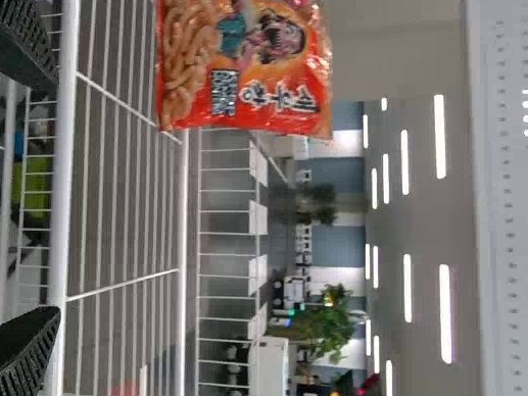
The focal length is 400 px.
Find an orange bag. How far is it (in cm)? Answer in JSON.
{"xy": [244, 61], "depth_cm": 44.9}
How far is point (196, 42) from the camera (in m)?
0.44
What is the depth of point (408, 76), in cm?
189.0
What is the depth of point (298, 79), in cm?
46.2
